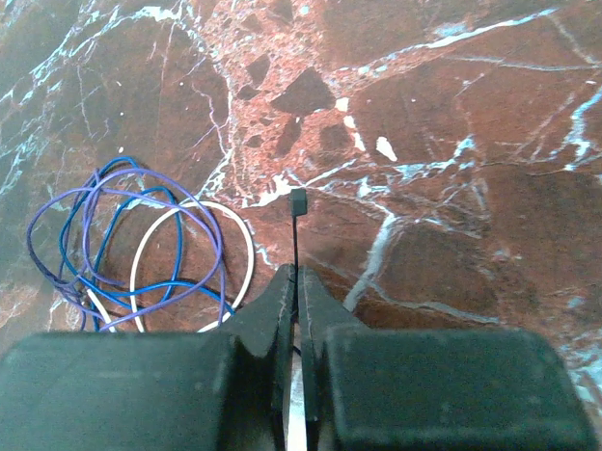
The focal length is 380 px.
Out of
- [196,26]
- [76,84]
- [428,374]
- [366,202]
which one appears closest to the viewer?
[428,374]

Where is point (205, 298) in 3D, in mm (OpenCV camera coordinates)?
(-45, 34, 175)

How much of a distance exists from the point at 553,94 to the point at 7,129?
361 mm

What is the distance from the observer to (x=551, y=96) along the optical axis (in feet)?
0.414

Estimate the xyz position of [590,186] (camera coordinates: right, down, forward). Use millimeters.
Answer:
(90, -12, 116)

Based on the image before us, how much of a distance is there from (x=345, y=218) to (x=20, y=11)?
14.27 inches

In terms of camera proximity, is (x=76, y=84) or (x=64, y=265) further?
(x=76, y=84)

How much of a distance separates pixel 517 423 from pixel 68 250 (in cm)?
25.6

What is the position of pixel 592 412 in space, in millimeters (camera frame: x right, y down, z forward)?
(82, 53, 106)

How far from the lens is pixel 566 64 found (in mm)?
126

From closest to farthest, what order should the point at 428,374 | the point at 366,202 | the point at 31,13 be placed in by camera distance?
the point at 428,374
the point at 366,202
the point at 31,13

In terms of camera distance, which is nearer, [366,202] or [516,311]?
[516,311]

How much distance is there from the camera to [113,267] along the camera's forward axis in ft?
0.683

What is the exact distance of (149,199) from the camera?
203 mm

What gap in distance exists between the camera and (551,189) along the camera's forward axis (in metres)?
0.121

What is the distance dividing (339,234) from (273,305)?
6.0cm

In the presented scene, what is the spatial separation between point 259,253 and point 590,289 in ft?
0.389

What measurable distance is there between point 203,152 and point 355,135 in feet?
0.269

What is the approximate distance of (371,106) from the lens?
0.156 meters

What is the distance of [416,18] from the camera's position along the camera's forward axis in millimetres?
155

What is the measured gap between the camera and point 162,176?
20.3cm

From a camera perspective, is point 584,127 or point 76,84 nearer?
point 584,127

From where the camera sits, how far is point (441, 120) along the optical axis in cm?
14.2
